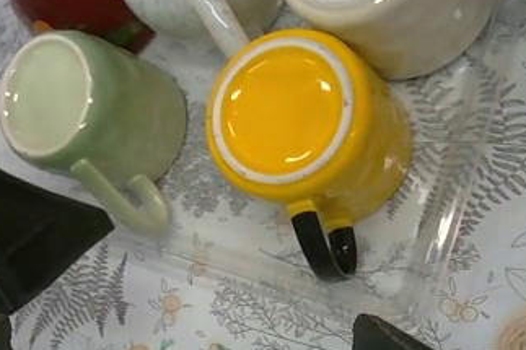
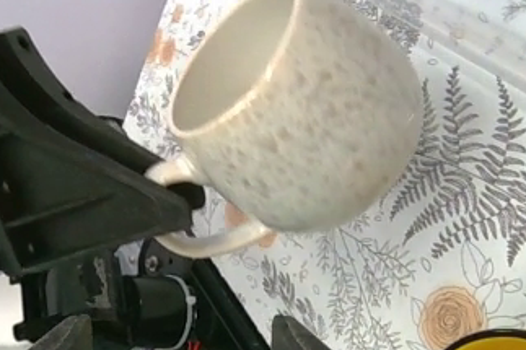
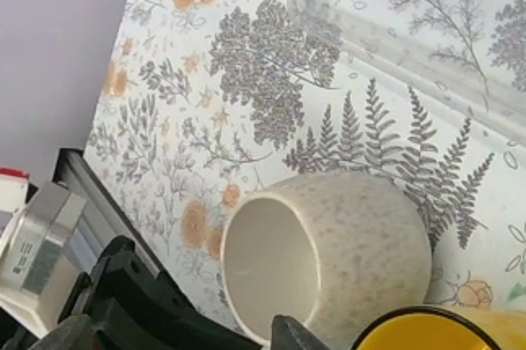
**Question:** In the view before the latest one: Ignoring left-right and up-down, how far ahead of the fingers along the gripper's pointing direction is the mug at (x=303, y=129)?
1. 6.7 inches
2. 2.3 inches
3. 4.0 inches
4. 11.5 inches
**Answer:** 3. 4.0 inches

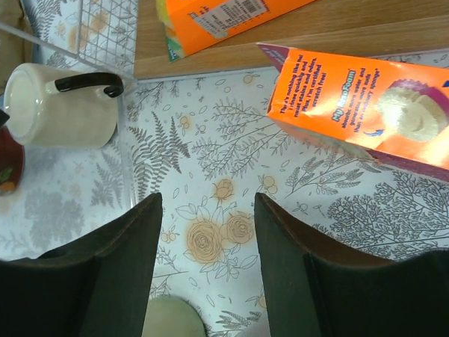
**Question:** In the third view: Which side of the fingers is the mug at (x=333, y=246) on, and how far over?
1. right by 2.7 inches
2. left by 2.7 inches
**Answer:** 1. right by 2.7 inches

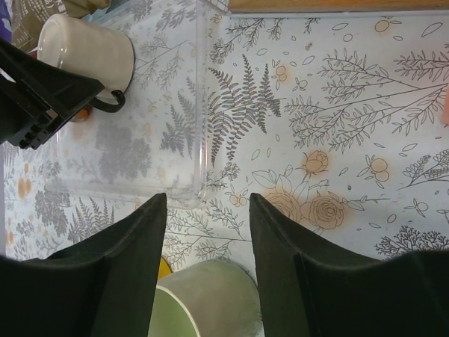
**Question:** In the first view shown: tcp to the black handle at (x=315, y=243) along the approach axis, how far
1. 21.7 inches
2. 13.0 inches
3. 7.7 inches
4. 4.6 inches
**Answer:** 4. 4.6 inches

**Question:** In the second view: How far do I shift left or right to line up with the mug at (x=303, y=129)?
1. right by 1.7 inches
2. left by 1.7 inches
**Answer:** 1. right by 1.7 inches

